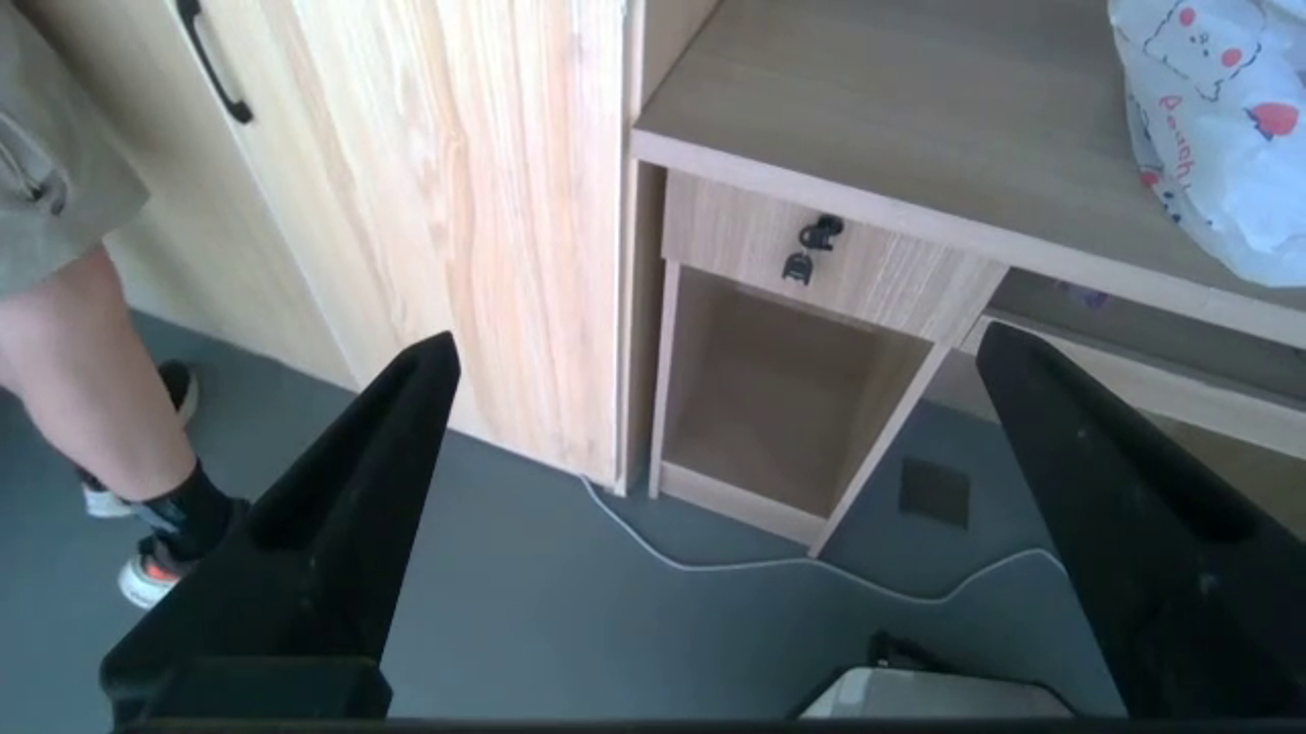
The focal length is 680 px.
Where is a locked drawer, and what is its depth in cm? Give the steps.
Pixel: (837, 264)
Edge pixels: (666, 216), (982, 306)
Apparent span = sqrt((982 - 666)^2 + (306 - 216)^2) = 329 px
Real span: about 27.3 cm
Depth = focal length * real span / apparent span = 680 * 27.3 / 329 = 56.4 cm
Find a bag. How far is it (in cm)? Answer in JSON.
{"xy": [1213, 51], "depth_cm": 44.1}
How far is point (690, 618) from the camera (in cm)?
96.8
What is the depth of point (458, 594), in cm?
96.9
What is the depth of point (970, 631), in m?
0.973
